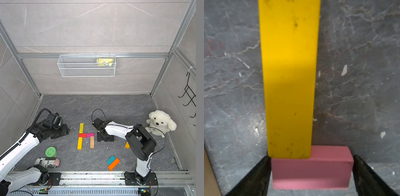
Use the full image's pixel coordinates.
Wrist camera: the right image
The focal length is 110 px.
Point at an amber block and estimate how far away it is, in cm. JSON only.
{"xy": [289, 76], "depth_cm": 6.2}
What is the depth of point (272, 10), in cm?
5.3
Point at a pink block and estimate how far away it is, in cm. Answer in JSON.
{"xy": [311, 171], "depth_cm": 8.2}
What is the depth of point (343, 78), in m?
0.077
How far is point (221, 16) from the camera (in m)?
0.064
